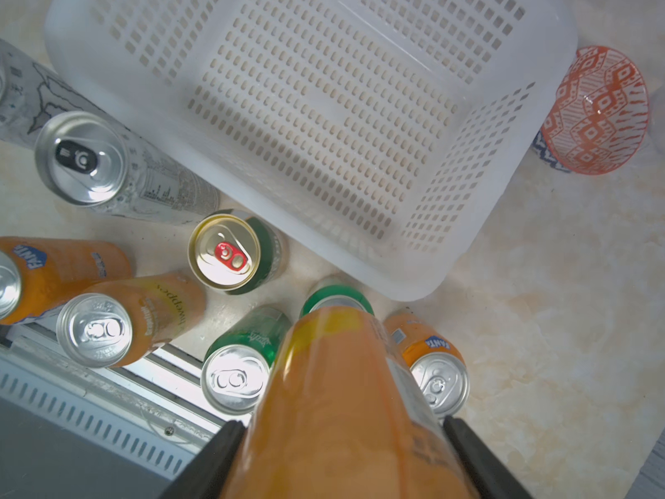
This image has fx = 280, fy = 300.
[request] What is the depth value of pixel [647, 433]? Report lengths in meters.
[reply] Estimated at 0.336 m.
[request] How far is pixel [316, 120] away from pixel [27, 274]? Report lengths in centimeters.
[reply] They're about 27.9 cm apart.
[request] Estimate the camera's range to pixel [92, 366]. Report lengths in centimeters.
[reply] 21.4 cm.
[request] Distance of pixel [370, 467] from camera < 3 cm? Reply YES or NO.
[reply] NO
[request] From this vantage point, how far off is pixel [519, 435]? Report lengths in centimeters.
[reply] Pixel [519, 435] sits about 33.6 cm away.
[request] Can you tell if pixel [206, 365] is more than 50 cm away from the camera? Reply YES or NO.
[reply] NO
